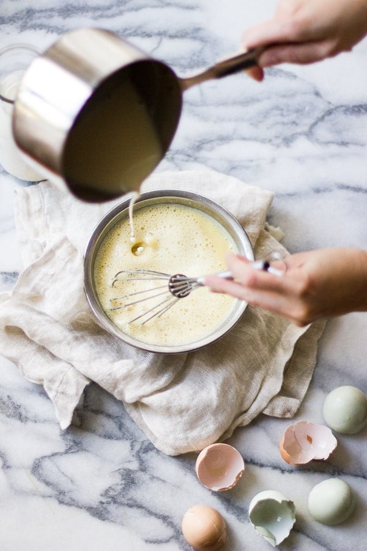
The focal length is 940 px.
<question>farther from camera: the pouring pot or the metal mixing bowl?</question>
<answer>The metal mixing bowl.</answer>
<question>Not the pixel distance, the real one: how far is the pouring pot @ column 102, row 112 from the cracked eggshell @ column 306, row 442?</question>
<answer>37.8 cm.</answer>
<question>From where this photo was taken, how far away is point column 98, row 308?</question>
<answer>85.9 cm.</answer>
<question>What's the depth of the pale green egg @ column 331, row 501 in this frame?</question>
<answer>87.1 cm.</answer>
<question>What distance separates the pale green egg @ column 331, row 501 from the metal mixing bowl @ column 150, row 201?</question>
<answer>32.6 cm.</answer>
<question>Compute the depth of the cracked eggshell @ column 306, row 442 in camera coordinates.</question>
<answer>90.5 cm.</answer>
